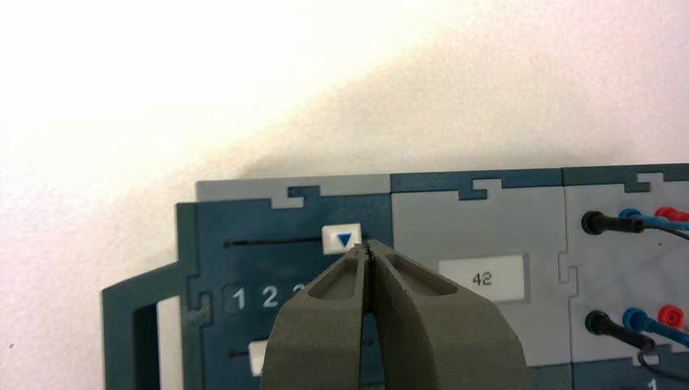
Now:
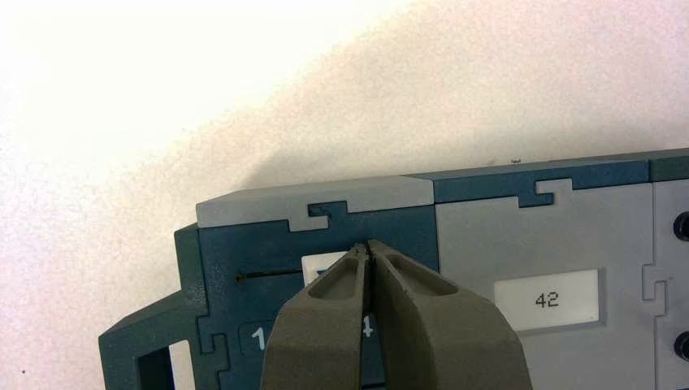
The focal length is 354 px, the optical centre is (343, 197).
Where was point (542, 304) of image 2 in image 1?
[478, 282]
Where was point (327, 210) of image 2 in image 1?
[303, 193]
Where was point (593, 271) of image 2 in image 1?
[519, 256]
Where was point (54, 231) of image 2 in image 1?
[57, 215]
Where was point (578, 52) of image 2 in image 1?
[522, 88]
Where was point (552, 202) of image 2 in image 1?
[486, 197]
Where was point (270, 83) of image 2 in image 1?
[263, 97]
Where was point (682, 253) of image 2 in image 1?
[589, 245]
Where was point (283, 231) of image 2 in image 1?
[266, 208]
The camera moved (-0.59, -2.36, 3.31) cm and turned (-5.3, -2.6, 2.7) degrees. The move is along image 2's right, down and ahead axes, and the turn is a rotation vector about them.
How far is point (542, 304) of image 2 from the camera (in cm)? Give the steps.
In image 1: (478, 282)
Lens distortion: small
Without the rotation = (478, 282) rotated by (5.3, 2.6, -2.7) degrees = (497, 242)
Disparity in y = 242 - 304 = -62 px
Pixels from centre = 242 - 197 = 45 px
Depth = (focal length * move down - pixels from centre * move ahead) / disparity = (354 * (-2.36) - 45 * 3.31) / (-62) = (-835.44 - 148.95) / (-62) = -984.39 / (-62) = 15.9 cm
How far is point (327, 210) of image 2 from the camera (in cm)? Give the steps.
In image 1: (303, 193)
Lens distortion: small
Without the rotation = (303, 193) rotated by (5.3, 2.6, -2.7) degrees = (318, 162)
Disparity in y = 162 - 210 = -48 px
Pixels from centre = 162 - 197 = -35 px
Depth = (focal length * move down - pixels from centre * move ahead) / disparity = (354 * (-2.36) - (-35) * 3.31) / (-48) = (-835.44 - (-115.85)) / (-48) = -719.59 / (-48) = 15.0 cm
